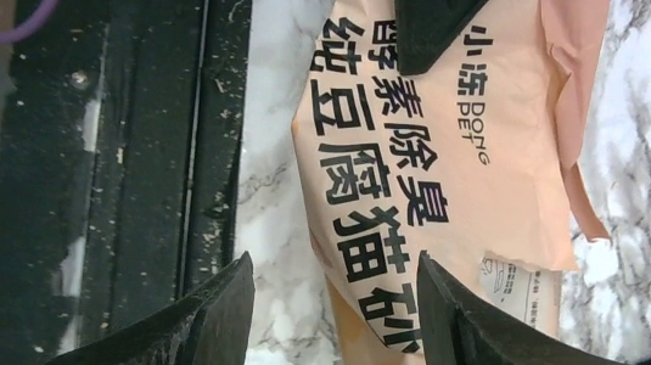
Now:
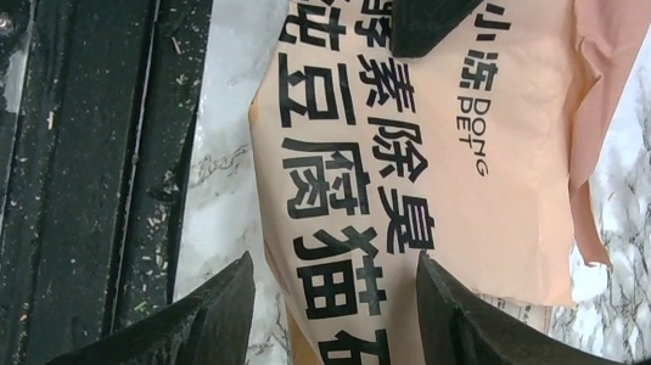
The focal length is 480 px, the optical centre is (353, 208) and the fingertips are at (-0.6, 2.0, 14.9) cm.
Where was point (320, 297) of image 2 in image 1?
[357, 263]
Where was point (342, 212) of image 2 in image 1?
[369, 196]
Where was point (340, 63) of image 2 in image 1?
[358, 84]
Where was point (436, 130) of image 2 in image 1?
[442, 131]
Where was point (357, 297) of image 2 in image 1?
[386, 260]
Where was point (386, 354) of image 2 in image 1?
[412, 302]
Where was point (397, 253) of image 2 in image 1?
[416, 226]
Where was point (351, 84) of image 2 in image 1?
[368, 99]
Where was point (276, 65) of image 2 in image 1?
[309, 89]
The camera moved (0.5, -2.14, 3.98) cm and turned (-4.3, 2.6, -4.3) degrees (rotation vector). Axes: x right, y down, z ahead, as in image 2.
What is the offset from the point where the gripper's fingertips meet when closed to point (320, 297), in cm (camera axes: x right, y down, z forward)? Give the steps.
In image 1: (357, 263)
Lens distortion: small
Without the rotation = (357, 263) rotated by (4.3, -2.6, 4.3) degrees = (332, 226)
Parallax in y = 226 − 297 = -71 px
Pixels from centre = 226 − 208 = 18 px
Depth = (focal length × move down − pixels from centre × move ahead) / parallax = (480 × (-2.14) − 18 × 3.98) / (-71) = (-1027.2 − 71.64) / (-71) = -1098.84 / (-71) = 15.5 cm
Right of the camera = (x − centre x) × depth / focal length = (320 − 353) × 15.5 / 480 = -1.1 cm
Down from the camera = (y − centre y) × depth / focal length = (297 − 208) × 15.5 / 480 = 2.9 cm
Offset = (right, down, depth) − fingertips = (-1.1, 2.9, 15.5) − (-0.6, 2.0, 14.9) = (-0.5, 0.9, 0.6) cm
Between the fingers? maybe
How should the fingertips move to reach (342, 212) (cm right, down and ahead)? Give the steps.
In image 1: (369, 196)
Lens distortion: small
Without the rotation = (369, 196) rotated by (4.3, -2.6, 4.3) degrees = (349, 160)
Parallax in y = 160 − 212 = -52 px
Pixels from centre = 160 − 208 = -48 px
Depth = (focal length × move down − pixels from centre × move ahead) / parallax = (480 × (-2.14) − (-48) × 3.98) / (-52) = (-1027.2 − (-191.04)) / (-52) = -836.16 / (-52) = 16.1 cm
Right of the camera = (x − centre x) × depth / focal length = (342 − 353) × 16.1 / 480 = -0.4 cm
Down from the camera = (y − centre y) × depth / focal length = (212 − 208) × 16.1 / 480 = 0.1 cm
Offset = (right, down, depth) − fingertips = (-0.4, 0.1, 16.1) − (-0.6, 2.0, 14.9) = (0.2, -1.9, 1.2) cm
Between the fingers? no
